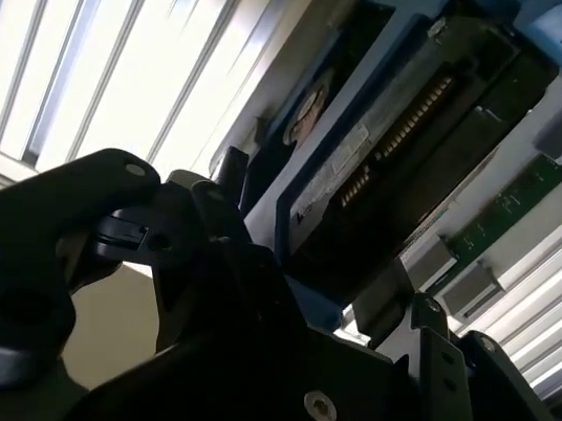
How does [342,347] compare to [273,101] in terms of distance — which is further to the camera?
[273,101]

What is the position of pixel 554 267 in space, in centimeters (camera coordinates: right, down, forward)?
(19.4, 4.1, 28.5)

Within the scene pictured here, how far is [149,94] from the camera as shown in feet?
0.768

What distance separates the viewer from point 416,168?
3.41 inches

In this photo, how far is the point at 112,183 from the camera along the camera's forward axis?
9.1 centimetres

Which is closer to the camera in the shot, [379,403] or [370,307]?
[379,403]

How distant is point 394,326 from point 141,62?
19.1 centimetres

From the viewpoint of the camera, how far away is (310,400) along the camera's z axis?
0.063 meters

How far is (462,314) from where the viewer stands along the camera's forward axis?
26.7cm

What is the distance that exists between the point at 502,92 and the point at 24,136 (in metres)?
0.257

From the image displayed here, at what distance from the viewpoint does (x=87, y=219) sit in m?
0.081

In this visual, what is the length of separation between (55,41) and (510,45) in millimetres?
225

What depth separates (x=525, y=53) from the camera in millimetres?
76

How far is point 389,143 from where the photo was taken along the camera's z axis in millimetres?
88

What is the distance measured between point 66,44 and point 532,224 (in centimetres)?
29.3

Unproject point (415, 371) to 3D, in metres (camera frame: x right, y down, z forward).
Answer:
(0.027, 0.033, 0.081)

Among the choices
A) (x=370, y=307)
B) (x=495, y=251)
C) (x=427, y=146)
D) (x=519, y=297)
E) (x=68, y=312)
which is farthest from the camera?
(x=519, y=297)

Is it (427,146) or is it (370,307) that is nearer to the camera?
(427,146)

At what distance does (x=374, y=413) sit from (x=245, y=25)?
199 mm

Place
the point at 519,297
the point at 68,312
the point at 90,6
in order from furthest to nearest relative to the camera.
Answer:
the point at 519,297 > the point at 90,6 > the point at 68,312

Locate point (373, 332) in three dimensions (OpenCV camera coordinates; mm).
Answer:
(27, 35, 117)

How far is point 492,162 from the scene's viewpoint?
239 millimetres

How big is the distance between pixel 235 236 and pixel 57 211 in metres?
0.039
